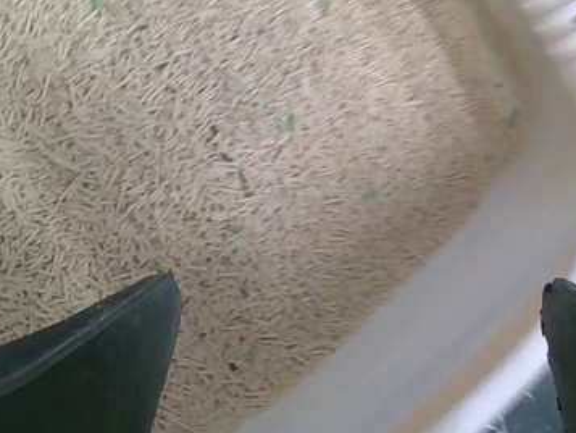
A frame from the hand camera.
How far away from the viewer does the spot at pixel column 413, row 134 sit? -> 31.5 cm.
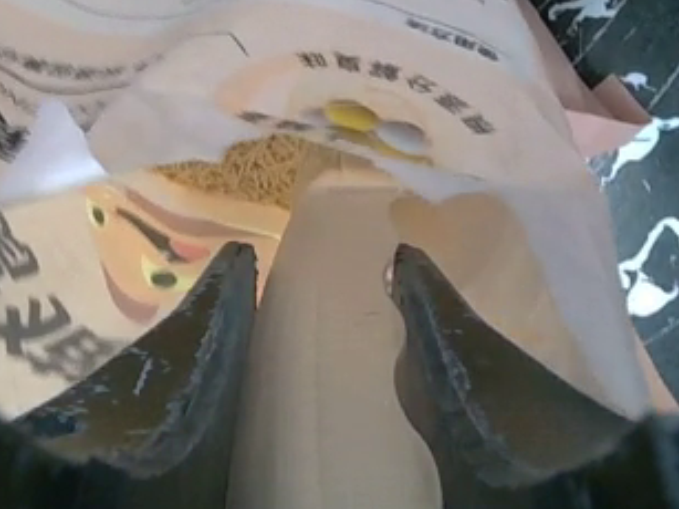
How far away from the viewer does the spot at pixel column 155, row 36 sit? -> 17.4 cm.
